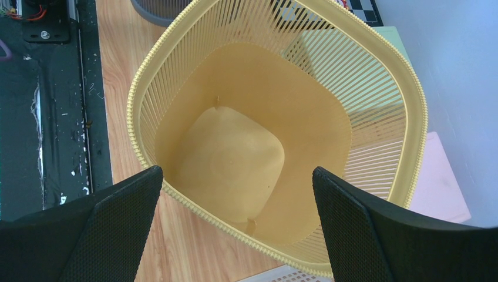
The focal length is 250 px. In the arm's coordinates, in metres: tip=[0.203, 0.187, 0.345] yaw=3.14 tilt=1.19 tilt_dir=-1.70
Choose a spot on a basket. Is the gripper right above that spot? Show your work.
Basket: pixel (275, 91)
Where the gripper would land: (188, 202)
Error right in the image ~ 0.117 m
Error up in the image ~ 0.170 m
Image right, in the arm's axes = (cos(yaw), sin(yaw)) = (cos(3.14), sin(3.14)) = (-1.000, 0.002)
Image up, in the arm's axes = (-sin(yaw), cos(yaw)) = (-0.002, -1.000)
Move = error right * image right + error up * image up = 0.117 * (-1.000, 0.002) + 0.170 * (-0.002, -1.000) = (-0.117, -0.170) m
Goal = tip + move = (0.203, 0.187) + (-0.117, -0.170) = (0.086, 0.017) m
Length of the move = sqrt((-0.117)**2 + (-0.170)**2) = 0.206 m
Lined up (within 0.02 m)? 0.206 >= 0.02, so no
